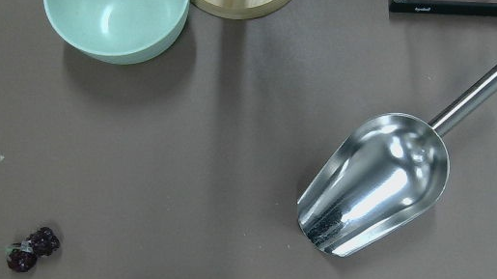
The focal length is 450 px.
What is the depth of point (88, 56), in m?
0.459
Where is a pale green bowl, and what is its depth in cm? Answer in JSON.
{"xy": [123, 18], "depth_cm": 45.9}
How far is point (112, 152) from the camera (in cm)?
44.1
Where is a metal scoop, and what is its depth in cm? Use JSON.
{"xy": [386, 175], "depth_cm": 41.6}
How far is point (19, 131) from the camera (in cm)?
44.4
